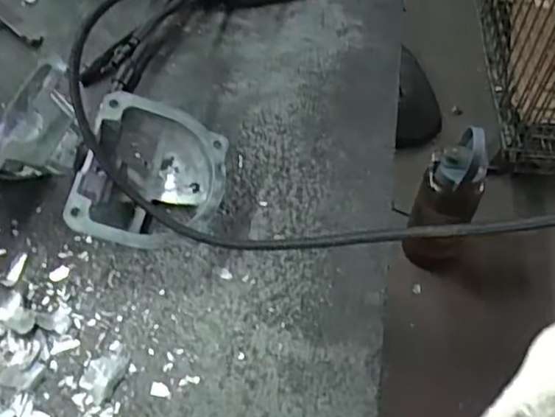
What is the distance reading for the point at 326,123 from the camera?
0.41 metres

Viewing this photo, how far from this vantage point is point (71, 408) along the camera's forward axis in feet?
0.94

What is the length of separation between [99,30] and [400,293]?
0.92m

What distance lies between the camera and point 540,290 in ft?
4.26

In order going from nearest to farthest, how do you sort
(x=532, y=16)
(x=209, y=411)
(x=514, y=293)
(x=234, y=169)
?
(x=209, y=411) < (x=234, y=169) < (x=514, y=293) < (x=532, y=16)

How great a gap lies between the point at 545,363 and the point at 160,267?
205 mm

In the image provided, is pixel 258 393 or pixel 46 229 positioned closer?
pixel 258 393

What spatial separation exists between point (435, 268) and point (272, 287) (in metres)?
0.99

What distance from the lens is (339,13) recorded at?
1.585ft

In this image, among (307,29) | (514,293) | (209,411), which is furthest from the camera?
(514,293)

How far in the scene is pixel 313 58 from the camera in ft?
1.48

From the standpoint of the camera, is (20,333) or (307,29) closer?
(20,333)

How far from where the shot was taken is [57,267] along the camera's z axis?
1.098 ft

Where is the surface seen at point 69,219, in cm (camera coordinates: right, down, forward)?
(-11.0, 0.6, 31.0)

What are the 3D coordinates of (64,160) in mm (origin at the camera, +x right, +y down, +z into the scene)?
(-131, -29, 361)

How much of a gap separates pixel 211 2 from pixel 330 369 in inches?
12.72

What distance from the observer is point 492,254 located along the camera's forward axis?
1.26 metres

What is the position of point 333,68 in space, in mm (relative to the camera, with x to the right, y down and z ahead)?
(42, -106, 444)

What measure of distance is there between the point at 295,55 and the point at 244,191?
5.58 inches

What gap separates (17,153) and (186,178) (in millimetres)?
96

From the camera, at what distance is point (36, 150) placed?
1.107ft

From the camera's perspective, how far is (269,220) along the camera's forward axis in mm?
358

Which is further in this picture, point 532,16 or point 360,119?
point 532,16
